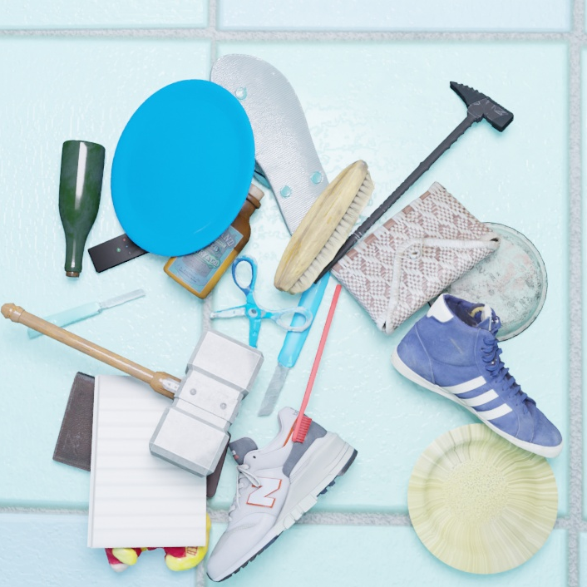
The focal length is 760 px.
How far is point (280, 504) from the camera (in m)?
0.913
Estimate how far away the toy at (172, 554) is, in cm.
96.9
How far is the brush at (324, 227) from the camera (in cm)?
95.2
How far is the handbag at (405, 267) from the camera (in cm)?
95.0
